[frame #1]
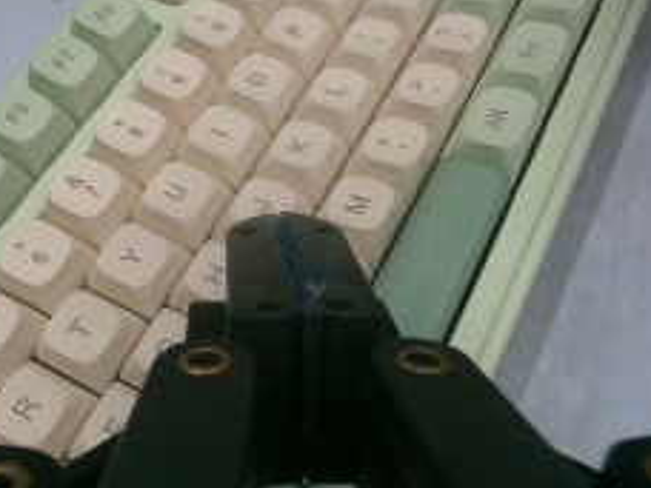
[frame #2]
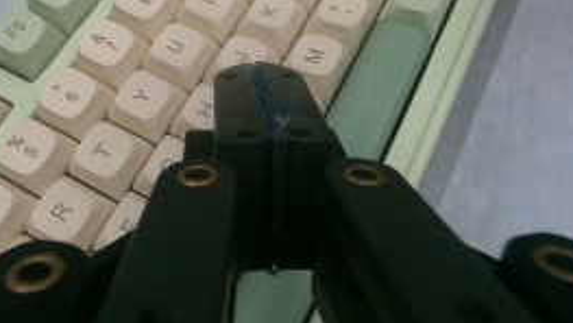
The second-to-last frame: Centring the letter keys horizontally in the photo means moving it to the right.
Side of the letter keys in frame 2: left.
